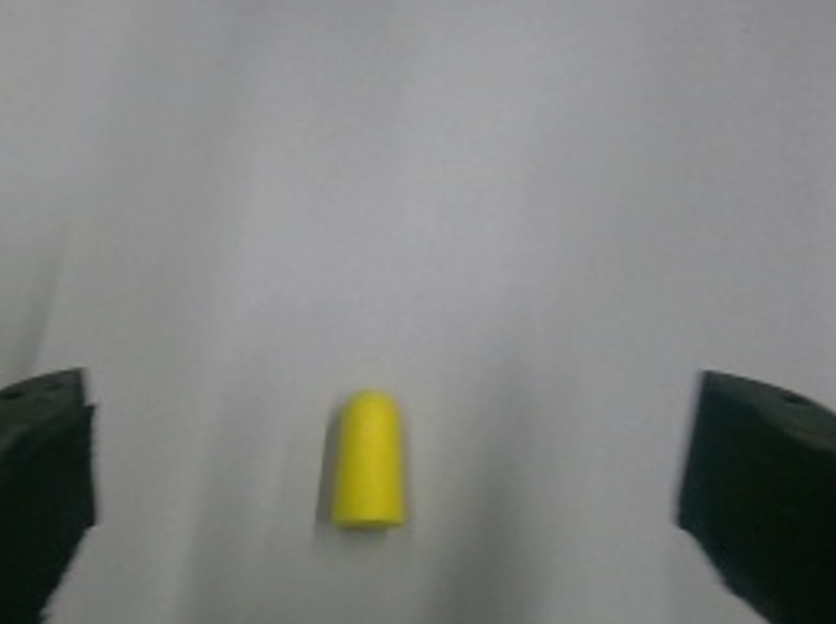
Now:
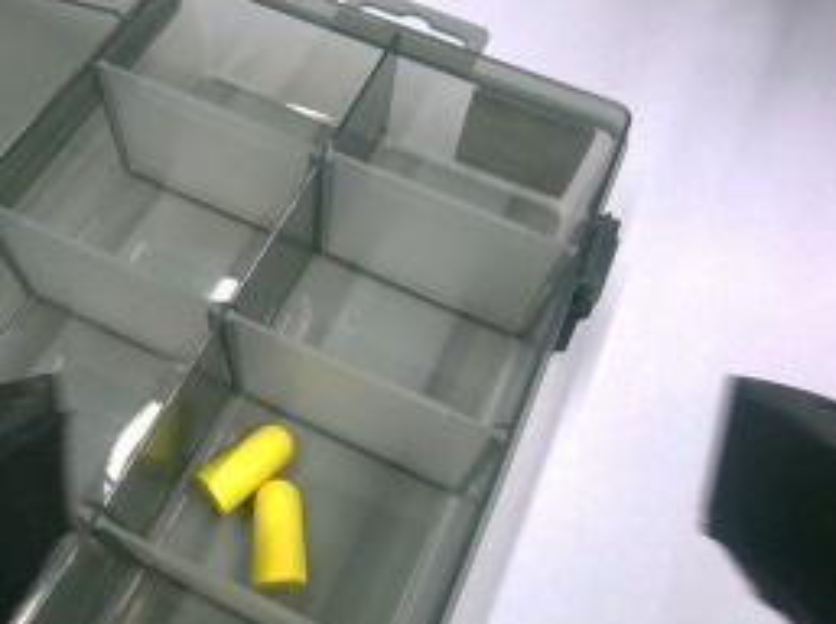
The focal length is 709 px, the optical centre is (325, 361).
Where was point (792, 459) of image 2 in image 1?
on the gripper
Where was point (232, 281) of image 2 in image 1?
out of view
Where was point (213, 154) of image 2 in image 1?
out of view
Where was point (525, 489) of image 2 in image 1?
out of view
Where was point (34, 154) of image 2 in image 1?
out of view
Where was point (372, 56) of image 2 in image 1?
out of view
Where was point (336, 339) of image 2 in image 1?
out of view
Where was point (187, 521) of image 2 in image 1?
out of view
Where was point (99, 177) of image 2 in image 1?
out of view
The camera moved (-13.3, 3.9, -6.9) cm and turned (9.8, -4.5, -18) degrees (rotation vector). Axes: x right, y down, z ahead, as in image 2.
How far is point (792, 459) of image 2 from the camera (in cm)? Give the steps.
Match in image 1: it moves with the camera, so can't triangulate
Depth by eye: about 7.8 cm
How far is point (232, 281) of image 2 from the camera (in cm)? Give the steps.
Match in image 1: out of view, so can't triangulate
Depth by eye: about 19.9 cm
